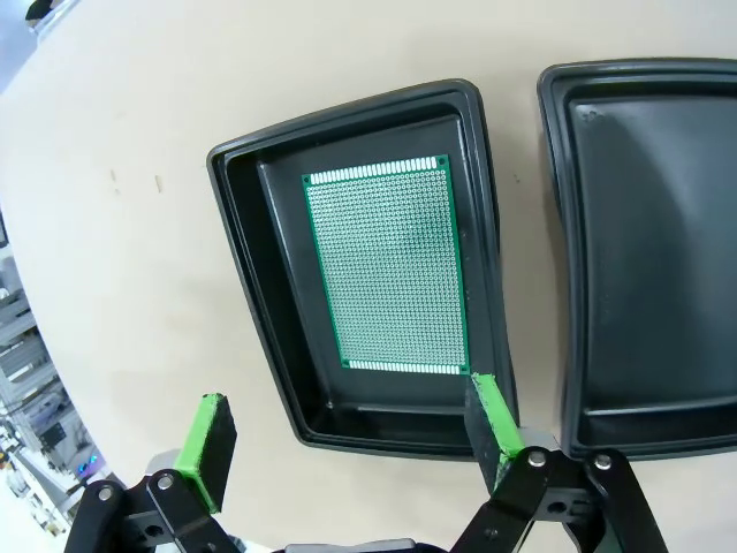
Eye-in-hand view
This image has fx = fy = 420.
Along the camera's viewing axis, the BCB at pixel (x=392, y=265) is 21.8 centimetres out.
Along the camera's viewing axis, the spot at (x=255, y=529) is 40.0 centimetres out.
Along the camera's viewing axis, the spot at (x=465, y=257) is 20.1 centimetres out.
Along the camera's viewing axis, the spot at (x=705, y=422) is 16.7 centimetres out.
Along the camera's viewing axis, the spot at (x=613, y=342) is 18.6 centimetres out.
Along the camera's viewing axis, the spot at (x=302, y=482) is 32.6 centimetres out.
